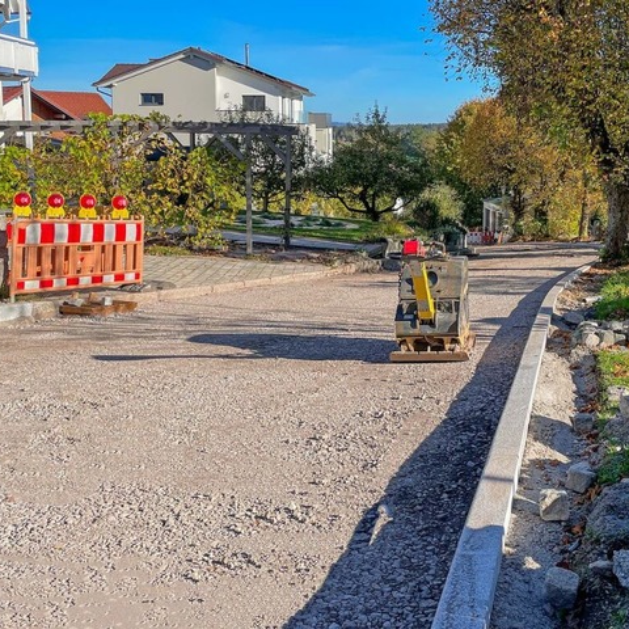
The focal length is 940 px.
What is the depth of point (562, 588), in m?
3.814
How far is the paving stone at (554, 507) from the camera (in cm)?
475.8
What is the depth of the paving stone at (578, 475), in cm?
515.2
